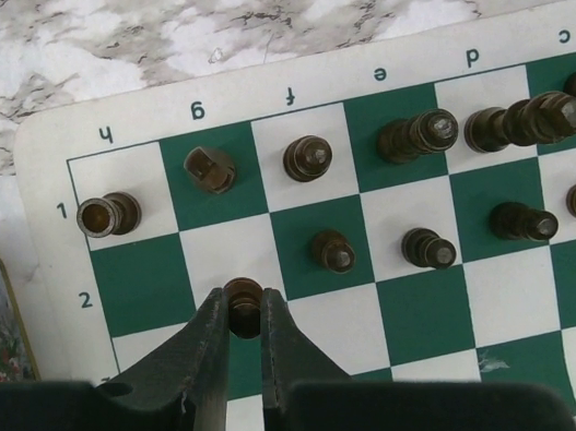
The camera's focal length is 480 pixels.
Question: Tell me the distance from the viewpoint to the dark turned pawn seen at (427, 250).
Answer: around 171 mm

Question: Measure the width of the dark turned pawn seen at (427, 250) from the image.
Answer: around 15 mm

